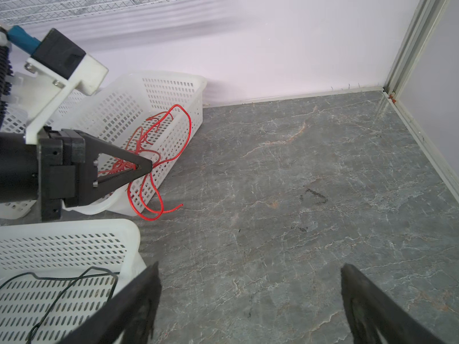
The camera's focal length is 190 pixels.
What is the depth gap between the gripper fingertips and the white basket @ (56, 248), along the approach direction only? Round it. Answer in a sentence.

Depth-wise, along the approach, the white basket @ (56, 248) lies in front of the fingers by 6 in.

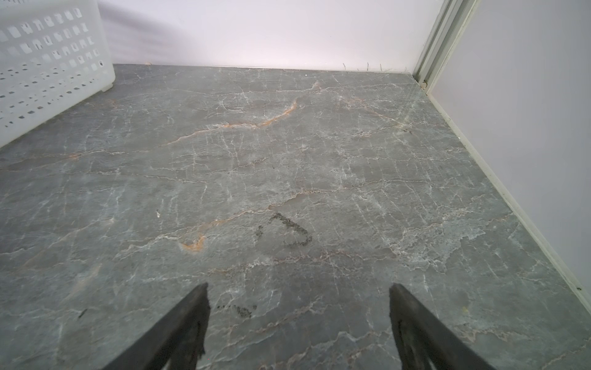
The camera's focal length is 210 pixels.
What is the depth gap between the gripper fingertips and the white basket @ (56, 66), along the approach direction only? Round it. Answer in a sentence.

Depth-wise, along the approach, the white basket @ (56, 66) lies in front of the fingers by 8 in.

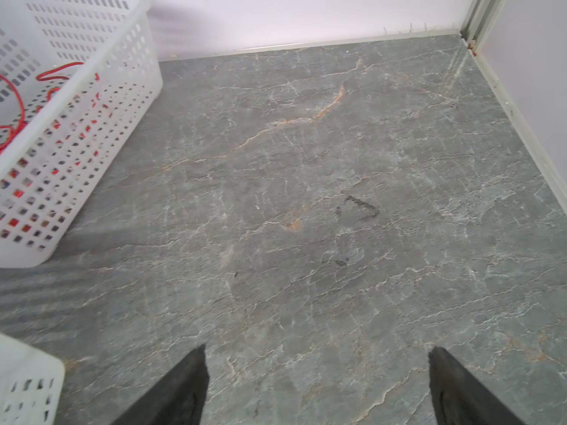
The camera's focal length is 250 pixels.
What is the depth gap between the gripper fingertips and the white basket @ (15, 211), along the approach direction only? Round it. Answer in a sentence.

Depth-wise, along the approach, the white basket @ (15, 211) lies in front of the fingers by 6 in.

